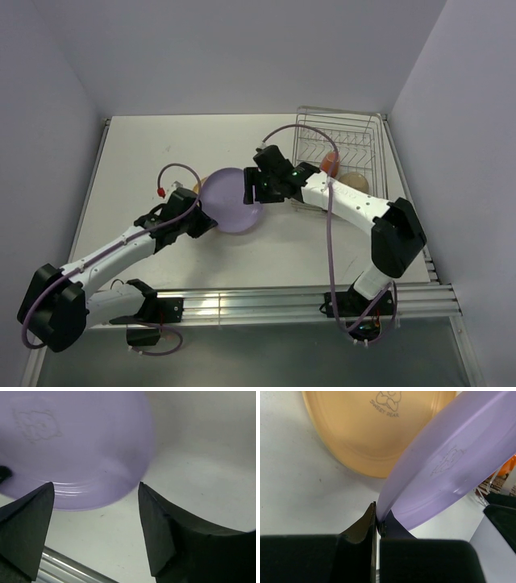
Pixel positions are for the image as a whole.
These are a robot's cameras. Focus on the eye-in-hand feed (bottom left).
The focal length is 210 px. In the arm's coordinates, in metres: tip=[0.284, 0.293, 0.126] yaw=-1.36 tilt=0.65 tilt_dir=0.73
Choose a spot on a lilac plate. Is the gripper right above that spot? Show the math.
Lilac plate: pixel (35, 416)
Spot straight below the gripper: (115, 467)
Gap right in the picture ≈ -0.066 m
Gap up in the picture ≈ 0.046 m
Picture right, in the arm's axes = (cos(yaw), sin(yaw)) = (cos(-1.36), sin(-1.36)) = (0.209, -0.978)
Picture up, in the arm's axes = (-sin(yaw), cos(yaw)) = (0.978, 0.209)
Move = gap right × picture right + gap up × picture up = -0.066 × (0.209, -0.978) + 0.046 × (0.978, 0.209) = (0.031, 0.074) m
Goal = tip + move = (0.284, 0.293) + (0.031, 0.074) = (0.315, 0.367) m
Length of the move = √(0.031² + 0.074²) = 0.080 m
Lined up (within 0.02 m)? 0.080 ≥ 0.02, so no
